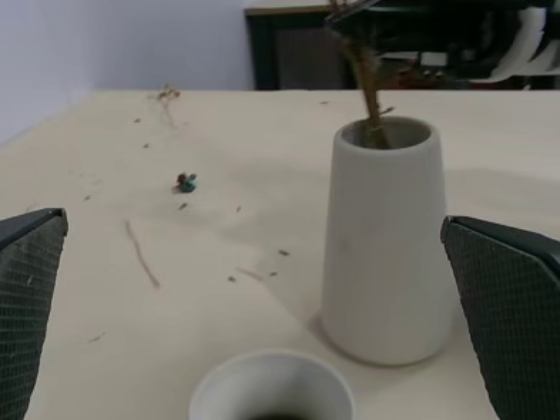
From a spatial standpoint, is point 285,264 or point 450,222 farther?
point 285,264

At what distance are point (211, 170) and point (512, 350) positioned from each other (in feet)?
1.66

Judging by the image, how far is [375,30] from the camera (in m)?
0.29

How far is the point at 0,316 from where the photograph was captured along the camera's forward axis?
0.226 feet

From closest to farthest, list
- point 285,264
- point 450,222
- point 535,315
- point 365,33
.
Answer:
point 535,315
point 450,222
point 365,33
point 285,264

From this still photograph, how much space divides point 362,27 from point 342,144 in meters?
0.06

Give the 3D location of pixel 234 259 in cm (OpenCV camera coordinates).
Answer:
(-3.6, 3.8, 43.2)

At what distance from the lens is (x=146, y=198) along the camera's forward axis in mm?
532

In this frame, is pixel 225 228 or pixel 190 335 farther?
pixel 225 228

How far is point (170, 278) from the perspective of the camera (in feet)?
1.36

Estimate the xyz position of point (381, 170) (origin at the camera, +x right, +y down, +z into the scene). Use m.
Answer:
(0.048, -0.019, 0.276)

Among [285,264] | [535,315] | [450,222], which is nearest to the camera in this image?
[535,315]

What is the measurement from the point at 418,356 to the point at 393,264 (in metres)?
0.06

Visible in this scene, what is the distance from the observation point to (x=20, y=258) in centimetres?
7.6

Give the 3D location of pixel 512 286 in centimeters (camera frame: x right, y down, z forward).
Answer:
(3.3, 1.1, 8.5)

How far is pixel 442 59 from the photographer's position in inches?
12.23

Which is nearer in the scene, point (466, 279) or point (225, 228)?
point (466, 279)

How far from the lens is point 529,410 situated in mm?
81

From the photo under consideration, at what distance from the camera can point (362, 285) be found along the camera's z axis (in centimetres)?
30.4

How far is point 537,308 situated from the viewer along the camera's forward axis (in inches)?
3.10

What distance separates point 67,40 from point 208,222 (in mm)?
456

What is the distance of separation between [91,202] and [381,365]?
0.33 metres

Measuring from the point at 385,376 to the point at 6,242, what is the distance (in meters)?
0.28
